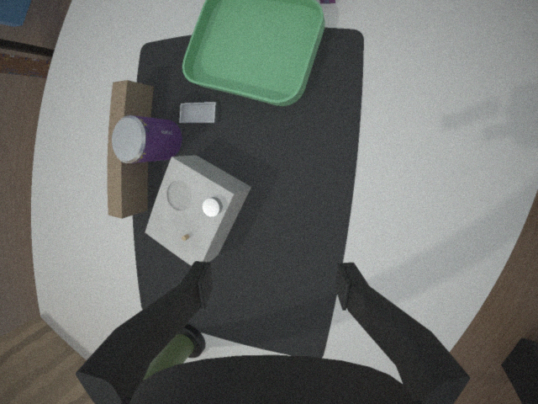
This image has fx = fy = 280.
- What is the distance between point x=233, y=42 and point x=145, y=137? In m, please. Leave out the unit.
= 0.22
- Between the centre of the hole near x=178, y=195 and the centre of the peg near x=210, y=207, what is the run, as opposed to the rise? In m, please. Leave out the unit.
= 0.06
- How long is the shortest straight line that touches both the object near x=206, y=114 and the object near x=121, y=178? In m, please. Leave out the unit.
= 0.07
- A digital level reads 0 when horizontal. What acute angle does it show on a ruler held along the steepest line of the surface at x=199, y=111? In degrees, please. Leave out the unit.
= 0
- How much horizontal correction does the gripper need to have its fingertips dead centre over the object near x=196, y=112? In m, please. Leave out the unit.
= 0.25
